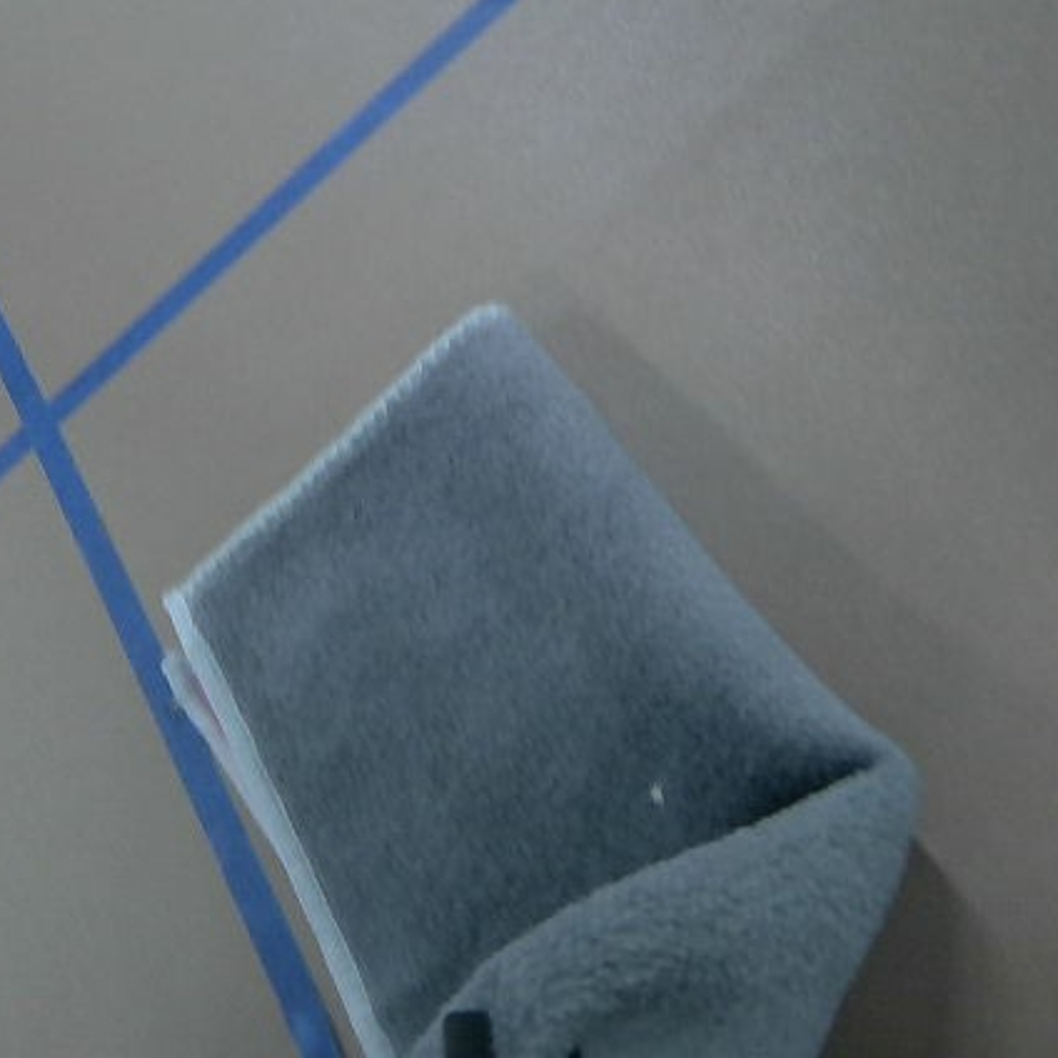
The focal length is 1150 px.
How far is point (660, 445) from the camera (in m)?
0.259
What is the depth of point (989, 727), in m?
0.213
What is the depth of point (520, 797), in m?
0.232
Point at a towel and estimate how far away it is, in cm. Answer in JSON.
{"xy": [567, 807], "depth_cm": 22.7}
